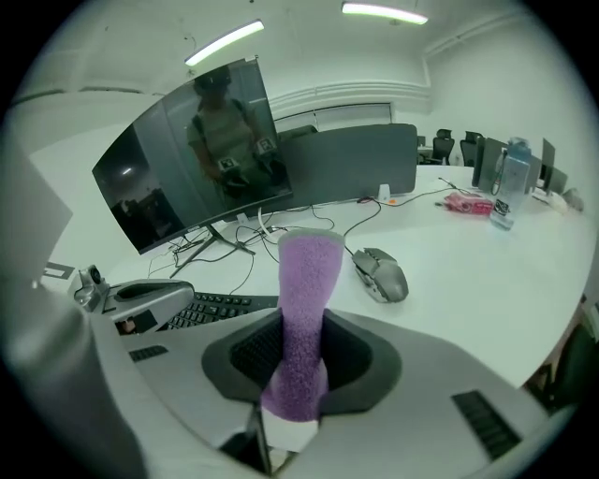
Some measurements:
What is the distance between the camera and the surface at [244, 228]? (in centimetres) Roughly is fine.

52 centimetres

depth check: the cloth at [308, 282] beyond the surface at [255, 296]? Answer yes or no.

no

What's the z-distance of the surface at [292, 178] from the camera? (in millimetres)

463 millimetres

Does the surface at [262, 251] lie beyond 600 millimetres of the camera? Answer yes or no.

no

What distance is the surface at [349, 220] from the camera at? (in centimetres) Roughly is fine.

40 centimetres

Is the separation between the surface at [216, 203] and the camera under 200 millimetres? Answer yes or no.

no

